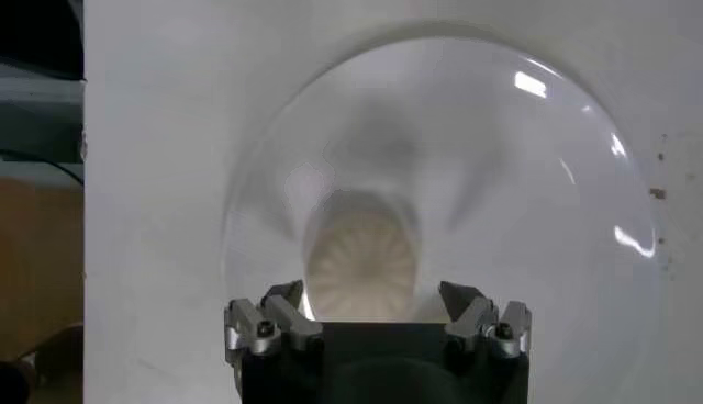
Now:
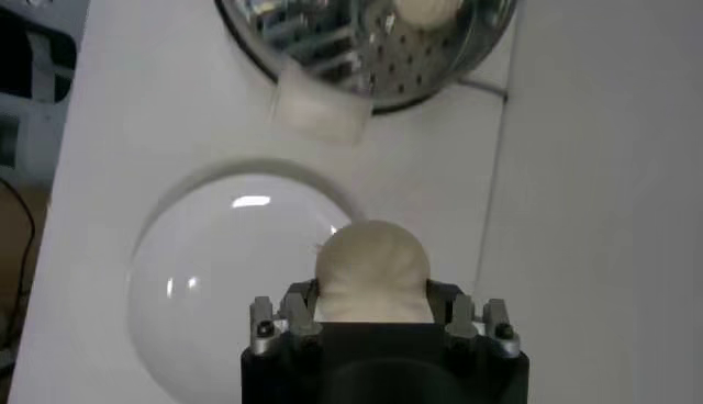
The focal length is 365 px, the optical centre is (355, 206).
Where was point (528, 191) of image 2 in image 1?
out of view
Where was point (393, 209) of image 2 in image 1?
[649, 86]
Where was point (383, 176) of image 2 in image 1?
[624, 29]
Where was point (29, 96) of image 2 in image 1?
[85, 76]
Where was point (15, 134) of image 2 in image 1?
[81, 124]
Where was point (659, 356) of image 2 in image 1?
out of view
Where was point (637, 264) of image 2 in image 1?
out of view
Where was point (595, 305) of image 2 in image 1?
out of view
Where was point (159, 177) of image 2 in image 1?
[249, 81]
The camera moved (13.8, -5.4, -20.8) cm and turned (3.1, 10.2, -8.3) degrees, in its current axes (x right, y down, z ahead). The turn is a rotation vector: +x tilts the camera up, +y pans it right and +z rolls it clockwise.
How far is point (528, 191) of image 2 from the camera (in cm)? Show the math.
Same point in image 1: out of view, so can't triangulate
Depth ≈ 52.1 cm
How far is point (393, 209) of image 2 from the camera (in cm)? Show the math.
Same point in image 1: (649, 86)
Lens distortion: small
Without the rotation = (649, 86) rotated by (-3.1, -10.2, 8.3) degrees = (562, 153)
Disparity in x = 562 - 393 = 169 px
Pixels from centre = 562 - 355 = 207 px
Depth = (focal length · move right - pixels from centre · move ahead) / disparity = (365 · 13.8 - 207 · (-20.8)) / 169 = (5037 - (-4305.6)) / 169 = 9342.6 / 169 = 55.3 cm
